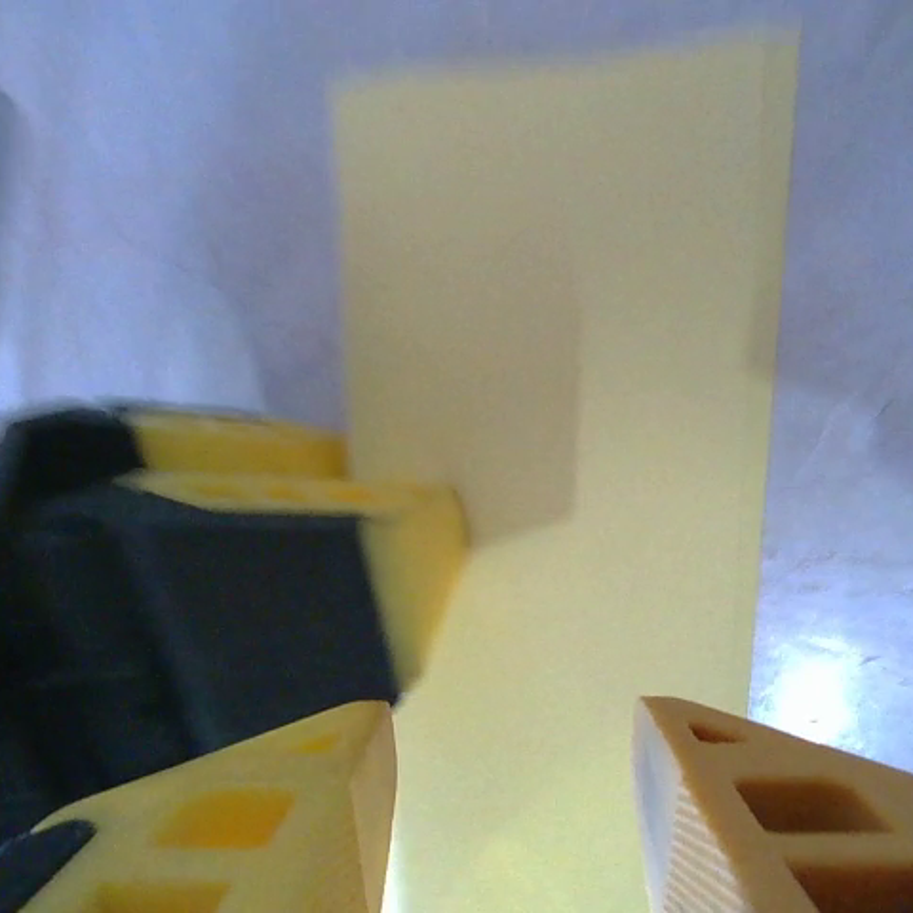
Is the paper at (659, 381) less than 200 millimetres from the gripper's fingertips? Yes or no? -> Yes.
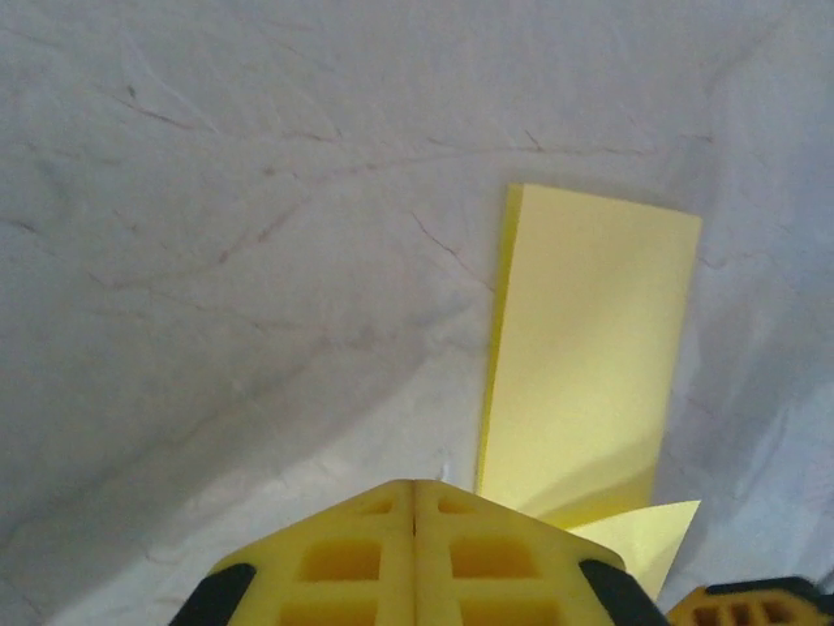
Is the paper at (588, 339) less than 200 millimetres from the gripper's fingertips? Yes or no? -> Yes.
